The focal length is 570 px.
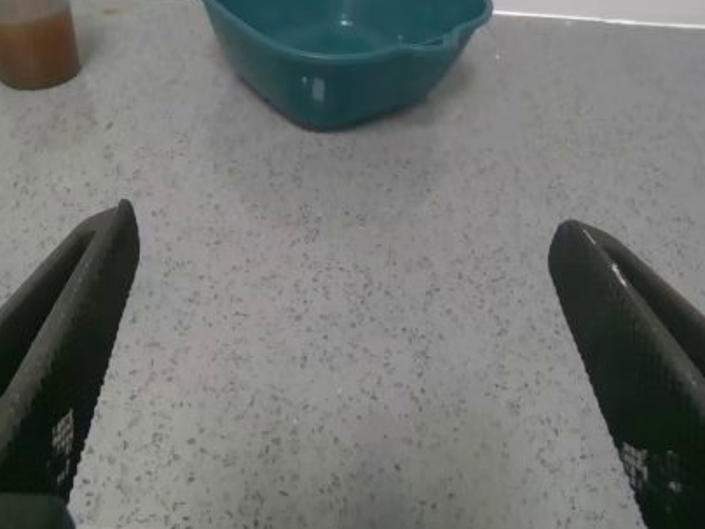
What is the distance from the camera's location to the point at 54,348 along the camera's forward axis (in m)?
0.078

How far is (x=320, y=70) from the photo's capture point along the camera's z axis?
0.382 meters

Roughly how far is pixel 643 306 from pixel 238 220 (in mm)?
304

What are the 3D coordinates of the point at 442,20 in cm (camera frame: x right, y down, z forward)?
(7.7, -21.2, 49.7)

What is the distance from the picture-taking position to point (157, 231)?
1.174 ft

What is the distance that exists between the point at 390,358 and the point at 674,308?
0.724 ft

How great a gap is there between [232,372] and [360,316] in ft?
0.263

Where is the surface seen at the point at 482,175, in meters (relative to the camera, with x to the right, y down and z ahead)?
(0.096, -0.067, 0.435)

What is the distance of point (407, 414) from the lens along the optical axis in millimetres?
290

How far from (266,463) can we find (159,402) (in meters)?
0.062

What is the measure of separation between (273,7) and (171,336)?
0.359m

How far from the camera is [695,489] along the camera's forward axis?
8.2cm

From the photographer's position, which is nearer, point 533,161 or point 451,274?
point 451,274

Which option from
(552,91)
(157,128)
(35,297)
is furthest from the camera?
(552,91)

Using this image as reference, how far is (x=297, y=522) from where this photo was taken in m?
0.246

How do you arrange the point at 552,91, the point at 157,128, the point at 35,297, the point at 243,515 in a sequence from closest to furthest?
the point at 35,297 → the point at 243,515 → the point at 157,128 → the point at 552,91

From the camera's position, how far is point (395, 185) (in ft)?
1.363

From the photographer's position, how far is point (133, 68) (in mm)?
493

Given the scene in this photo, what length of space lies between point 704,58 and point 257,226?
0.524 m

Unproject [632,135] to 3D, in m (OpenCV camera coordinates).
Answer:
(0.232, -0.108, 0.495)

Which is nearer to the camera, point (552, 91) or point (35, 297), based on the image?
point (35, 297)

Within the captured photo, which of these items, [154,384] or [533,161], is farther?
[533,161]

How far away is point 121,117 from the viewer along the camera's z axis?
0.440 m
